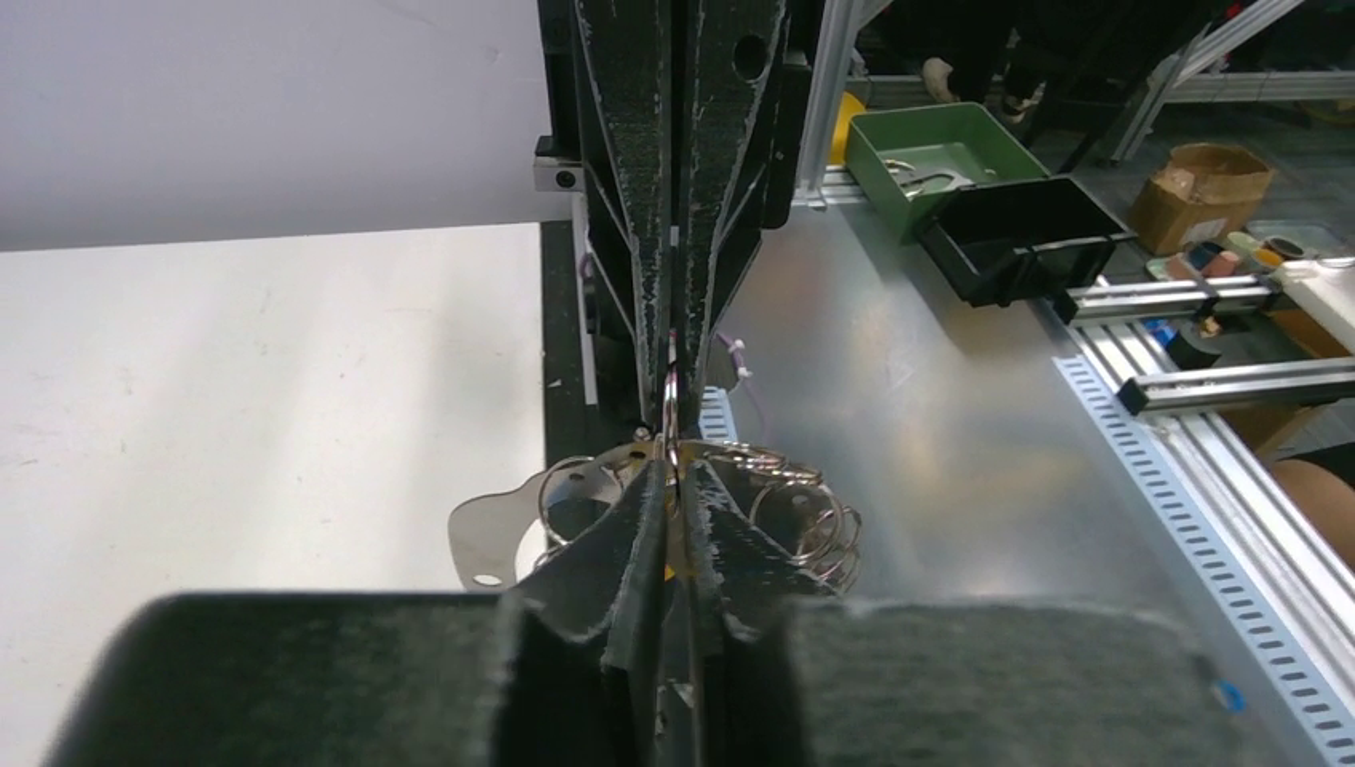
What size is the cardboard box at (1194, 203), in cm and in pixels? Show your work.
Actual span ≈ 48.5 cm
Endpoints: (1154, 251), (1241, 149)
Apparent span = √((1241 − 1154)² + (251 − 149)²) = 134 px
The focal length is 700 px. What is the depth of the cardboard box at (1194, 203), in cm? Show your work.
Depth = focal length × actual span / apparent span = 700 × 48.5 / 134 = 253.4 cm
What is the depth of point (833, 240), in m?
0.820
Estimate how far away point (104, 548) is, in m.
0.507
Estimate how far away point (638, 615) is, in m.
0.072
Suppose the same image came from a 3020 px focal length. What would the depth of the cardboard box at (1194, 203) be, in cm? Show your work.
Depth = focal length × actual span / apparent span = 3020 × 48.5 / 134 = 1093.1 cm
